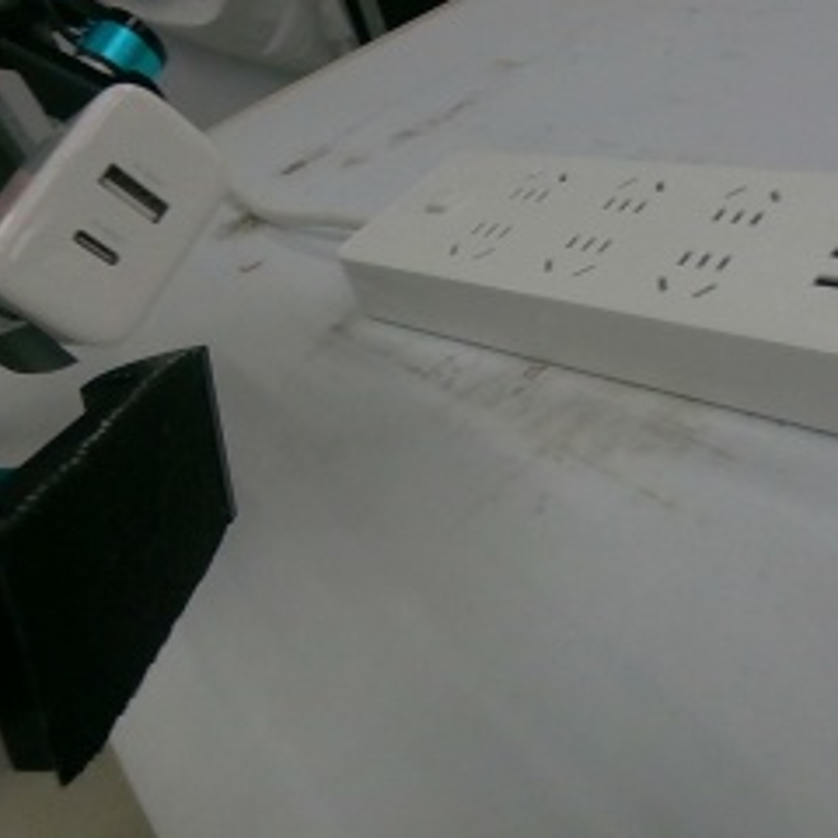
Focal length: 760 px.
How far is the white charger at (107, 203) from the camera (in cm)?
14.2
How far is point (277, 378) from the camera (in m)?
0.299
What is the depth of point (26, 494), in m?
0.063
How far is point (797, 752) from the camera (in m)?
0.153
